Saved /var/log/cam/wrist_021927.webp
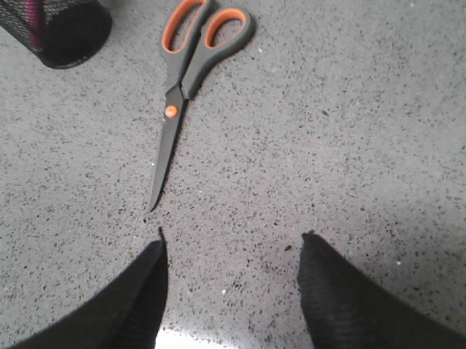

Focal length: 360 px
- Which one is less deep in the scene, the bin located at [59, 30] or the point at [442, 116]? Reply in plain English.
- The point at [442, 116] is in front.
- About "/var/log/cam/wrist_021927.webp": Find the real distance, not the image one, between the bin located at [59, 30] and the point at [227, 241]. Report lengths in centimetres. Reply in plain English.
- approx 24 centimeters
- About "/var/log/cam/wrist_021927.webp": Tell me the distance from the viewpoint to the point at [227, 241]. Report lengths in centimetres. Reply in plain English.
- The depth is 24 centimeters.
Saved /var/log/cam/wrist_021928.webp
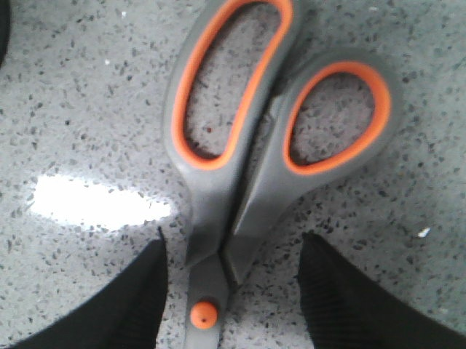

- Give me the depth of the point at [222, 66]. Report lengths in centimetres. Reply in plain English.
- Roughly 13 centimeters.
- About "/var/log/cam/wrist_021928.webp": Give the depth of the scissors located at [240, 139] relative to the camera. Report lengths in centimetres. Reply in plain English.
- Estimated at 12 centimeters.
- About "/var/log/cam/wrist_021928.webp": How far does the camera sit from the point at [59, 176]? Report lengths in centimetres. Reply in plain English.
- 14 centimeters.
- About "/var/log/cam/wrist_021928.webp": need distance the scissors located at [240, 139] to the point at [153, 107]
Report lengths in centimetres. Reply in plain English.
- I'd say 4 centimeters.
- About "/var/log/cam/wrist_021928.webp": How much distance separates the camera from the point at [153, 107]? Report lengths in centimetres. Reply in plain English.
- The point at [153, 107] sits about 14 centimeters away.
